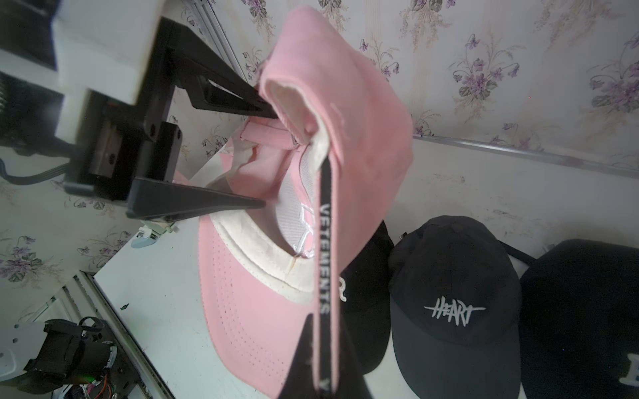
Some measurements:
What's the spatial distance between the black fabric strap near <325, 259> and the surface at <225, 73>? 15.1 cm
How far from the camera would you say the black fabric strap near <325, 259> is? 6.2 cm
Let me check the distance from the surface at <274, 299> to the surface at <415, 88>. 58.4 cm
